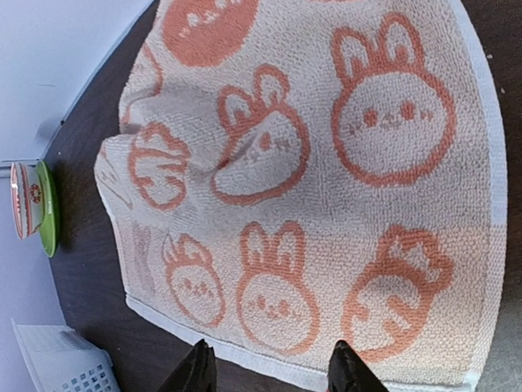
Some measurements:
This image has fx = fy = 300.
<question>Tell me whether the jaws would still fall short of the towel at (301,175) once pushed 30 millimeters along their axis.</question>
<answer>Yes</answer>
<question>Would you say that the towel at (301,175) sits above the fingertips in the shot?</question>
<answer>Yes</answer>
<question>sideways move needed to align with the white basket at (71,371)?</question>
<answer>Left: 225 millimeters</answer>
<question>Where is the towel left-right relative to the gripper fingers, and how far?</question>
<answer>Right: 13 millimeters</answer>
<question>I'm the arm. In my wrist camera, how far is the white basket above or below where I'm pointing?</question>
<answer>Down: 193 millimeters</answer>
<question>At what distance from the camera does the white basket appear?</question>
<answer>246 millimeters</answer>
